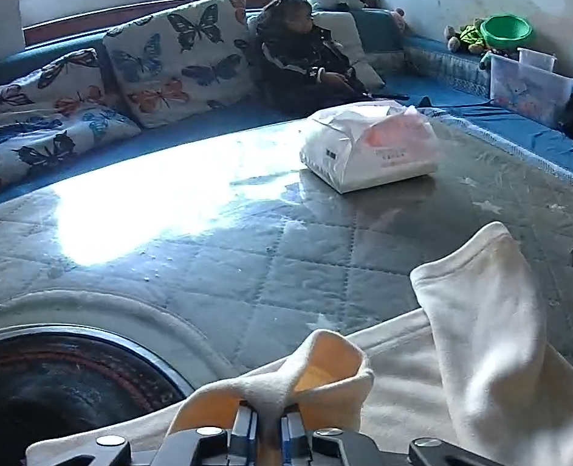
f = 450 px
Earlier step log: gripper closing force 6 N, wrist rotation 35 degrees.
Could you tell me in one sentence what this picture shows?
A gripper is holding a cream cloth over a shiny grey covered table, with a white packet on it and a blue sofa with cushions behind.
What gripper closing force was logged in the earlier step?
6 N
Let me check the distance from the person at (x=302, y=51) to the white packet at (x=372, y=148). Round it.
About 153cm
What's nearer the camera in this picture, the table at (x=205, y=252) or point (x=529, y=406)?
Point (x=529, y=406)
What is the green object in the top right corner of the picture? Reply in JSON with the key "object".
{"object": "green plastic basket or bowl"}
